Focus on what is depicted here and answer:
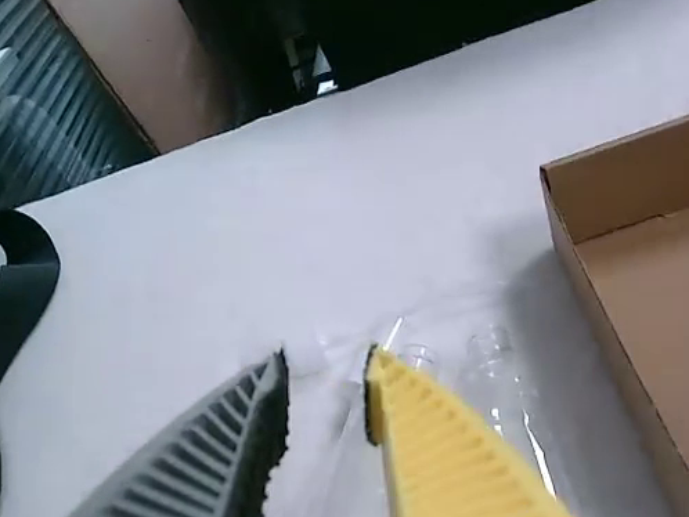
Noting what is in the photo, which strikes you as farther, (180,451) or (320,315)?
(320,315)

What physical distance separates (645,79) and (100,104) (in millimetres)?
975

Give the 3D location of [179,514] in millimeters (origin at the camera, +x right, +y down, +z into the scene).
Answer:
(-23, 35, 86)

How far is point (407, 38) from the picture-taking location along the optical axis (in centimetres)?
62.4

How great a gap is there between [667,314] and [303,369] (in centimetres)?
16.8

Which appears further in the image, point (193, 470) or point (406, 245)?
point (406, 245)

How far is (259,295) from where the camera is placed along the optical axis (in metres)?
0.367

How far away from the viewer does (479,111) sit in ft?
1.383

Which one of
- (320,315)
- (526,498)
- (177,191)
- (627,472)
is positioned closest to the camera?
(526,498)

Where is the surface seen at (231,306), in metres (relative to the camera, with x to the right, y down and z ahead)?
(-0.067, 0.028, 0.368)

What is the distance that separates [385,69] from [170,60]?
66.8cm

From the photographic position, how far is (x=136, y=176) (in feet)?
1.695

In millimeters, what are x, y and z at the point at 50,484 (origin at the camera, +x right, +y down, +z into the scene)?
(-151, 116, 319)

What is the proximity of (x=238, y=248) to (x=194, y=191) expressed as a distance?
0.297ft

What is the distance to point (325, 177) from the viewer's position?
0.427 m

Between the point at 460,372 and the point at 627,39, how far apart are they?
0.901 feet

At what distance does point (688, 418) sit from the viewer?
0.785 ft

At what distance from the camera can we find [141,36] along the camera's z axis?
1.102 meters

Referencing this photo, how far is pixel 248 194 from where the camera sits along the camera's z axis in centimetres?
44.5

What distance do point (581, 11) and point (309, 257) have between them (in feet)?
0.924

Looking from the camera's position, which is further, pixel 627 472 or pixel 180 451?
pixel 627 472

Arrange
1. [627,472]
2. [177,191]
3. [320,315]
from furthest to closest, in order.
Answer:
[177,191]
[320,315]
[627,472]

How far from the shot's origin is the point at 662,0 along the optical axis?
44.0cm
